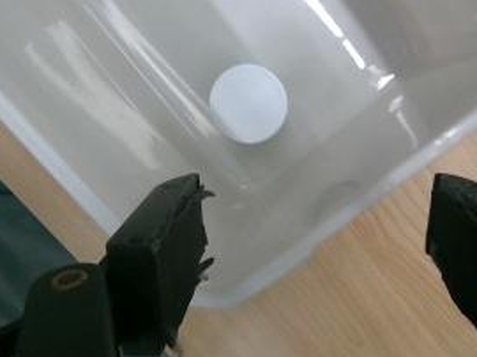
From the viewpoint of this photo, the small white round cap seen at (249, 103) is 20 cm away.
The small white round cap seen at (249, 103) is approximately 4 cm in width.
